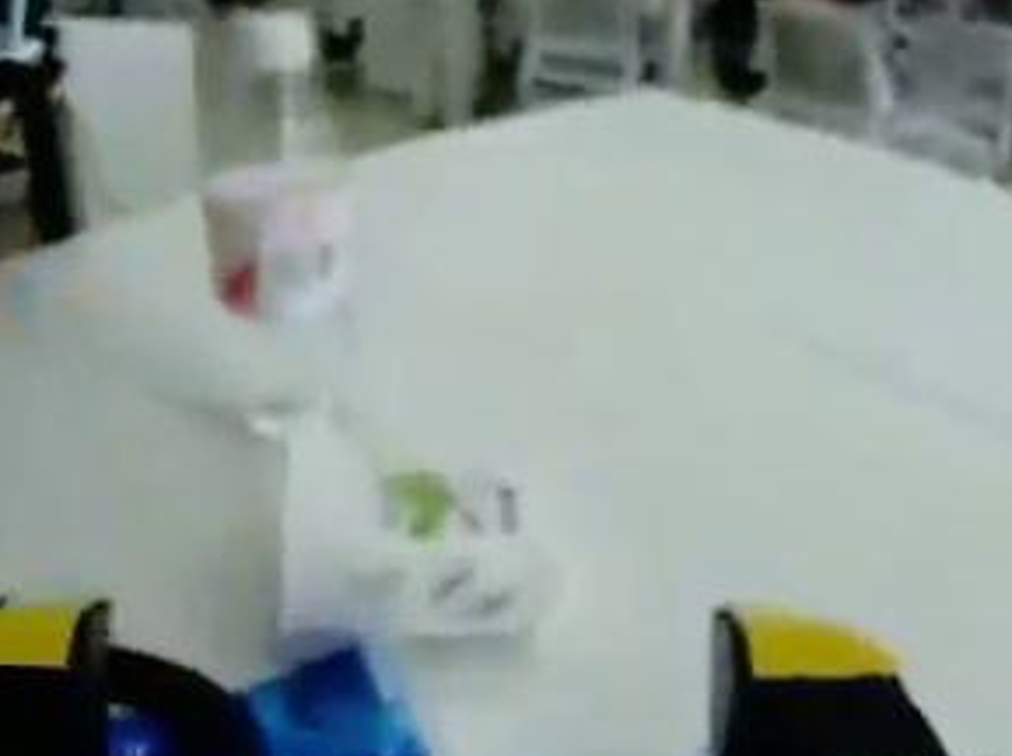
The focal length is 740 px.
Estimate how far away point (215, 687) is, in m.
0.193
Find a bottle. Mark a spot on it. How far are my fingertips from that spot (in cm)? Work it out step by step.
Where the fingertips would meet: pixel (460, 588), depth ≈ 12.8 cm
Bottle: pixel (278, 183), depth ≈ 26.8 cm
Forward = object depth - fingertip depth = 26.8 - 12.8 = 14.0 cm
Right of the fingertips ≈ -5.5 cm
Down from the fingertips ≈ -9.3 cm
Distance = sqrt(forward^2 + right^2 + down^2) = sqrt(14.0^2 + (-5.5)^2 + (-9.3)^2) = 17.7 cm
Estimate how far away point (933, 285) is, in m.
0.453
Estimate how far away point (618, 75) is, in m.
2.738
